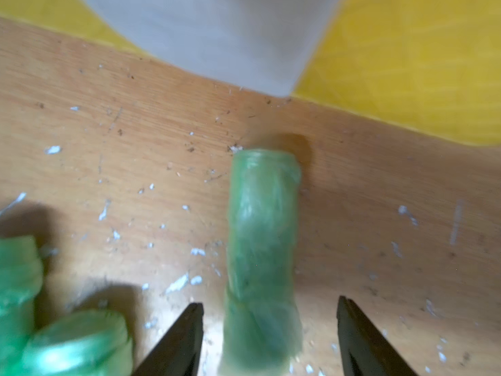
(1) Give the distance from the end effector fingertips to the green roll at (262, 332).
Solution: 1.5 centimeters.
